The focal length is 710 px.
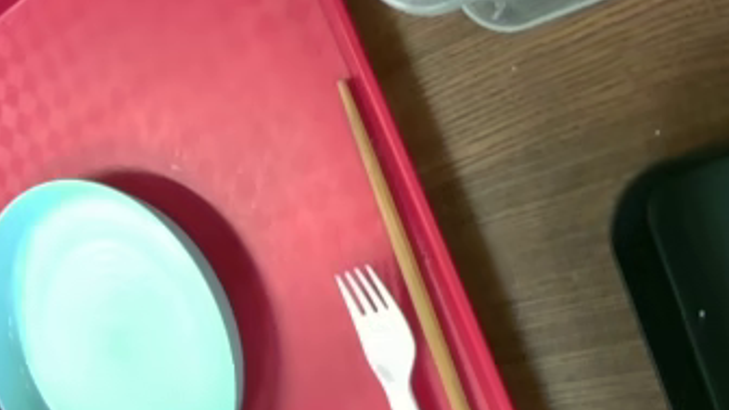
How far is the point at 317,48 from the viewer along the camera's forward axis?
1.023ft

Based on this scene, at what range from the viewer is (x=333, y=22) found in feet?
1.000

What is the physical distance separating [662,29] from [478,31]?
0.069 meters

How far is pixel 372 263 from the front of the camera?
0.318 metres

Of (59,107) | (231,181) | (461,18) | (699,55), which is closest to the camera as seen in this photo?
(699,55)

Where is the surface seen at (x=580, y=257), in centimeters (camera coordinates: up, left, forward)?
(-2.1, -8.6, 28.1)

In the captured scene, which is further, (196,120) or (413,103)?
(196,120)

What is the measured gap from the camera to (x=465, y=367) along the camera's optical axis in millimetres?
306

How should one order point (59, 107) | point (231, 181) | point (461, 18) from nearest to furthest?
point (461, 18) → point (231, 181) → point (59, 107)

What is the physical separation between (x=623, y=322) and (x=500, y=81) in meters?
0.107

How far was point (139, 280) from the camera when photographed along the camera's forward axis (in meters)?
0.374

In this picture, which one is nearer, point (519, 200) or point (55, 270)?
point (519, 200)

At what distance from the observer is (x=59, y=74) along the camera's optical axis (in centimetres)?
38.0

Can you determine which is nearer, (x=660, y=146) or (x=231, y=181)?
(x=660, y=146)

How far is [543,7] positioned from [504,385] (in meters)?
0.157

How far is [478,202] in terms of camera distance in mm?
295

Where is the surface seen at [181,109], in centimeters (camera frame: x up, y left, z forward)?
(4.7, 9.1, 34.9)

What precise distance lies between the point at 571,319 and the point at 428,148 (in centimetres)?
9.2

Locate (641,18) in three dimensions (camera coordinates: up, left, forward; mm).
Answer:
(69, -102, 257)

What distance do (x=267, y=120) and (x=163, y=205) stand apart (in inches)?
3.10

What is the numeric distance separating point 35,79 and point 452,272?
25.6 cm

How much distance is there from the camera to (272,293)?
0.344m

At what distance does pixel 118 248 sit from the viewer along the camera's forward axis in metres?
0.376
